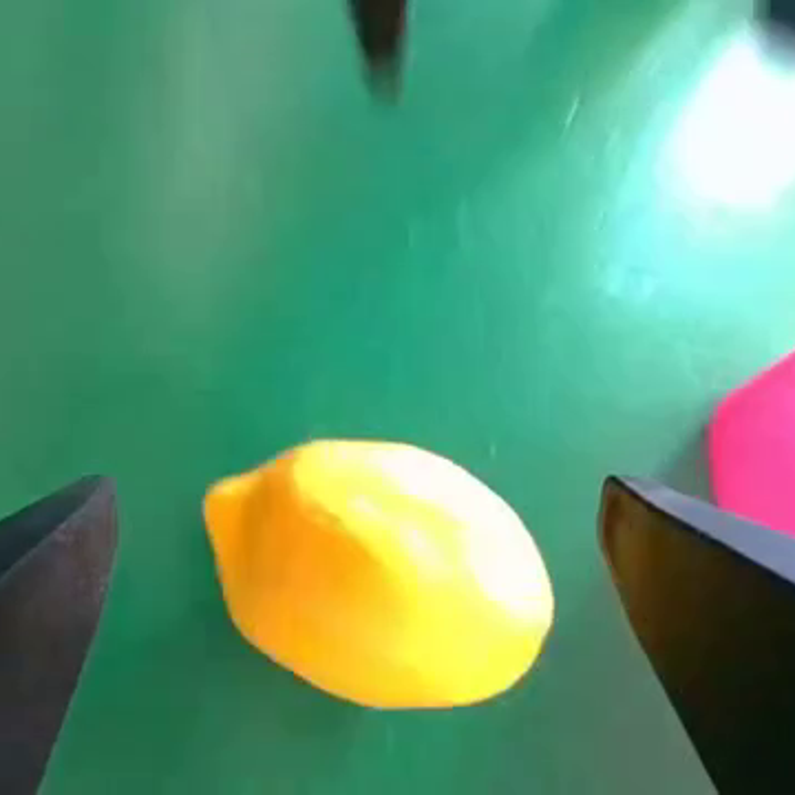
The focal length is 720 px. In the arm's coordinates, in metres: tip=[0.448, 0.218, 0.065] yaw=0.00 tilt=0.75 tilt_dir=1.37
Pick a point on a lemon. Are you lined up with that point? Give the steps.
Lemon: pixel (378, 573)
Going straight down, the gripper lands at: (365, 530)
Gap right in the image: about 0.002 m
Gap up in the image: about -0.007 m
Image right, in the arm's axes = (cos(yaw), sin(yaw)) = (cos(0.00), sin(0.00)) = (1.000, 0.000)
Image up, in the arm's axes = (-sin(yaw), cos(yaw)) = (0.000, 1.000)
Move = gap right * image right + gap up * image up = 0.002 * (1.000, 0.000) + (-0.007) * (0.000, 1.000) = (0.002, -0.007) m
Target = tip + move = (0.448, 0.218) + (0.002, -0.007) = (0.450, 0.211) m
Length of the move = sqrt(0.002^2 + (-0.007)^2) = 0.007 m
Lined up (within 0.02 m)? 0.007 < 0.02, so yes
